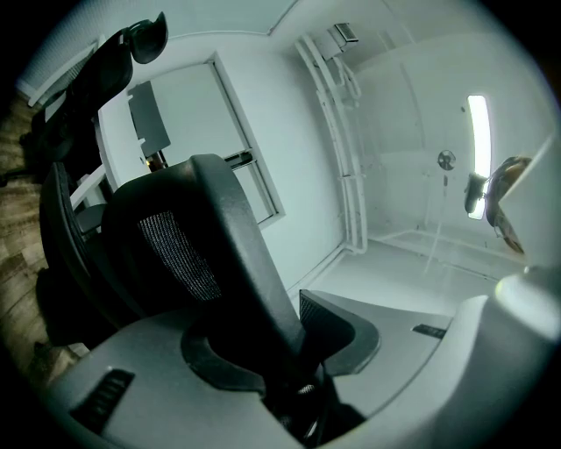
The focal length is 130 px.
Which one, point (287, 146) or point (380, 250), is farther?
point (380, 250)

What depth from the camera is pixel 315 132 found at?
1.56 m

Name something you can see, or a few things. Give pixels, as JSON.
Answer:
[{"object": "black mesh backrest", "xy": [206, 255]}]

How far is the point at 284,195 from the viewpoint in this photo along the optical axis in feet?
4.89

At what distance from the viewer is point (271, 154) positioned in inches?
51.79

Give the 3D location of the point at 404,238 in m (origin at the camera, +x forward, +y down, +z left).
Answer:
(1.771, 0.216, -2.100)

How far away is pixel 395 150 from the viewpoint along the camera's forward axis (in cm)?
142.2

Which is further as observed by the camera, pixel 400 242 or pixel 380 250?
pixel 380 250

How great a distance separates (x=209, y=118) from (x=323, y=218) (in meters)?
1.87

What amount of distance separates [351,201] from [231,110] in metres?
1.91

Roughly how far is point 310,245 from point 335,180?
1083 millimetres

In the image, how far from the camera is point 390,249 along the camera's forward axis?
2065mm

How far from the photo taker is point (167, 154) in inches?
36.15

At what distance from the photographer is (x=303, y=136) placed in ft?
4.86

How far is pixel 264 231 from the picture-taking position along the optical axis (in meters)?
1.44

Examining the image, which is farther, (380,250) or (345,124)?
(380,250)

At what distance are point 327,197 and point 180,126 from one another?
6.512ft

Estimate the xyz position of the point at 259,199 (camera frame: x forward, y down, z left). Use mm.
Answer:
(1542, -316, 244)
